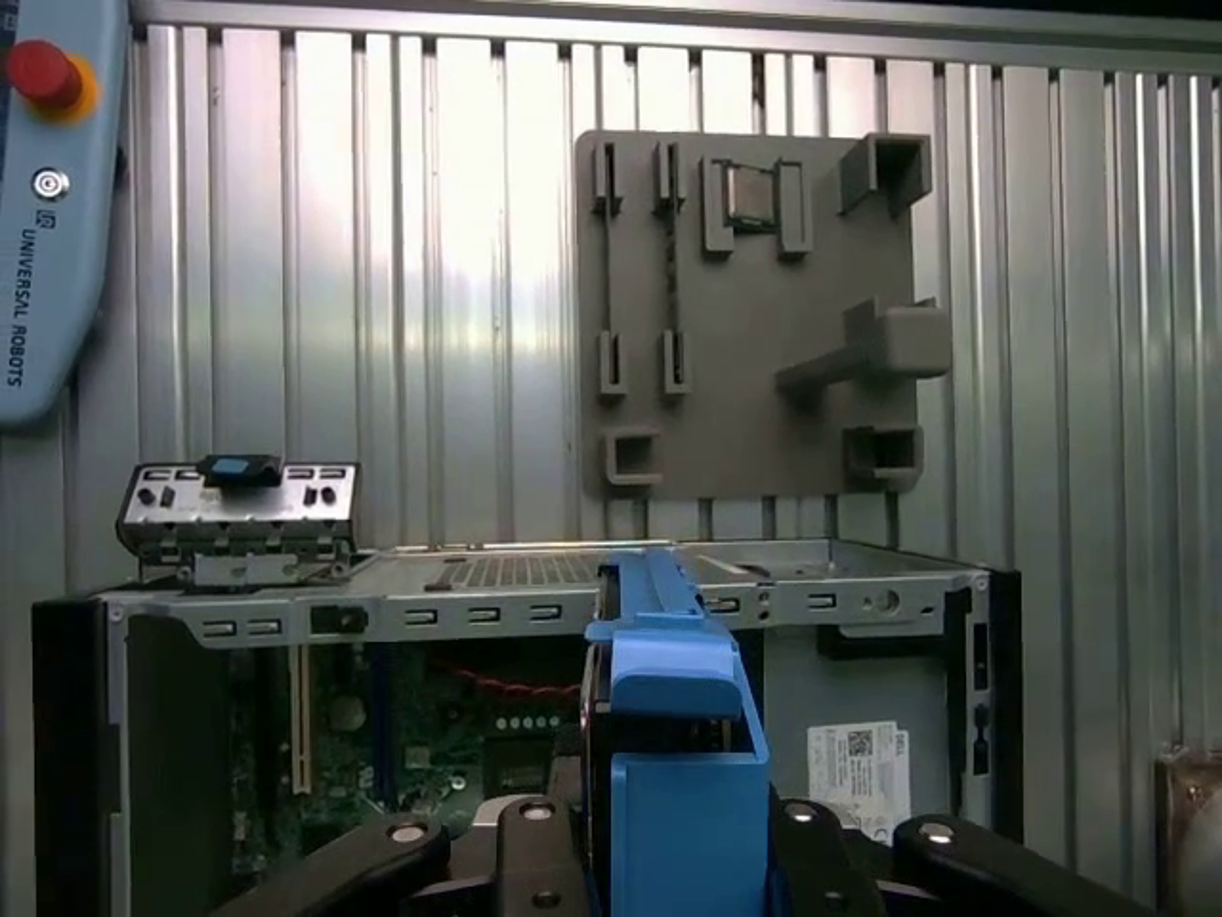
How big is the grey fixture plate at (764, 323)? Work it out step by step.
Real size ≈ 21.8 cm
Opposite edges: (761, 137), (763, 498)
Size in pixels = √((763 − 761)² + (498 − 137)²) = 361 px
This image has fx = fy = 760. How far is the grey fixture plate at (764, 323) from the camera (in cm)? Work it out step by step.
Distance = focal length × real size ÷ size in pixels = 760 × 21.8 ÷ 361 = 45.9 cm
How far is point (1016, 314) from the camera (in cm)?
48.3
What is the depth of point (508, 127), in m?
0.45
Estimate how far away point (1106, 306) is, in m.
0.49
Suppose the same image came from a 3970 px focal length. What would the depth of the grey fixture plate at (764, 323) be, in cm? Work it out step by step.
Distance = focal length × real size ÷ size in pixels = 3970 × 21.8 ÷ 361 = 239.7 cm
